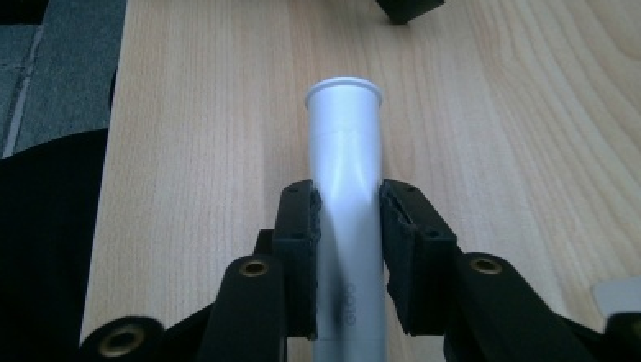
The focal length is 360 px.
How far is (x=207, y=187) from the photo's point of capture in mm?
144

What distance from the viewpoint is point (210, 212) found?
5.50 inches

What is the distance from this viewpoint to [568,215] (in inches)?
5.65

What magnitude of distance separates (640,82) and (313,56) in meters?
0.156

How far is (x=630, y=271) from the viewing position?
0.444ft

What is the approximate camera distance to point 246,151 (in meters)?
0.150

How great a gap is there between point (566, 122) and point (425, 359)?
12.2 cm

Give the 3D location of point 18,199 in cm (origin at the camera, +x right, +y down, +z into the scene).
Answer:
(-19.2, 1.1, 22.3)

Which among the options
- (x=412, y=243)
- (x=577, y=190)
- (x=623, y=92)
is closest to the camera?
(x=412, y=243)

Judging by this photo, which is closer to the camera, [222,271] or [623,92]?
[222,271]

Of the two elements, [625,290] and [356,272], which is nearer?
[356,272]

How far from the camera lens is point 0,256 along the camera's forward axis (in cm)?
20.1

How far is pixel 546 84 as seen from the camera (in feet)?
0.553

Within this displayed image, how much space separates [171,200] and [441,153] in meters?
0.114

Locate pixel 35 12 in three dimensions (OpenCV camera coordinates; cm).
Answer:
(-80.6, -47.8, 99.6)

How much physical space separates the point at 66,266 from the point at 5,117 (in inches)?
36.68

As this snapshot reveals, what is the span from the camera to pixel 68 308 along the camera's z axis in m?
0.195

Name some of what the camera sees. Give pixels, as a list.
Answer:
- white tube [346, 151]
